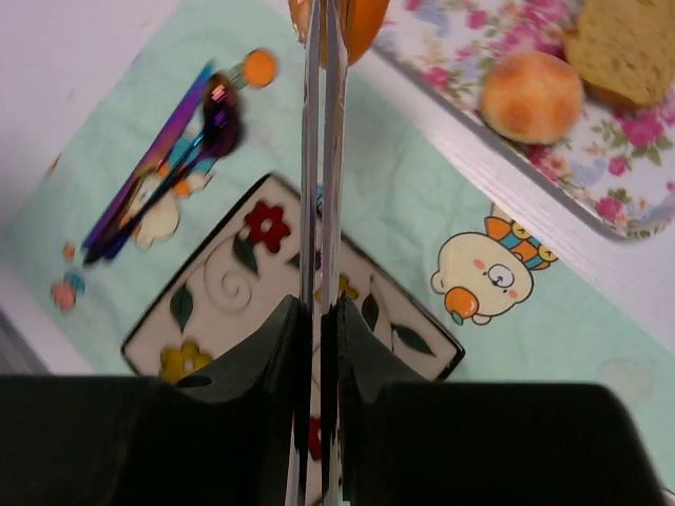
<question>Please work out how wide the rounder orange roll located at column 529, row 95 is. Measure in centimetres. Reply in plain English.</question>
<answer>The breadth of the rounder orange roll located at column 529, row 95 is about 6.8 centimetres.</answer>
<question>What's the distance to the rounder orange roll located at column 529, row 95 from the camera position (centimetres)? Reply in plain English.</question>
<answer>The camera is separated from the rounder orange roll located at column 529, row 95 by 27.4 centimetres.</answer>
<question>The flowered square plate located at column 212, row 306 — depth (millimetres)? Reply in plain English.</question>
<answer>The depth of the flowered square plate located at column 212, row 306 is 354 millimetres.</answer>
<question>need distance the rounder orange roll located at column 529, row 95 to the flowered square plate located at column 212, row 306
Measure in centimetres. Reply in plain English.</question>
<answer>The real-world distance between the rounder orange roll located at column 529, row 95 and the flowered square plate located at column 212, row 306 is approximately 29.1 centimetres.</answer>
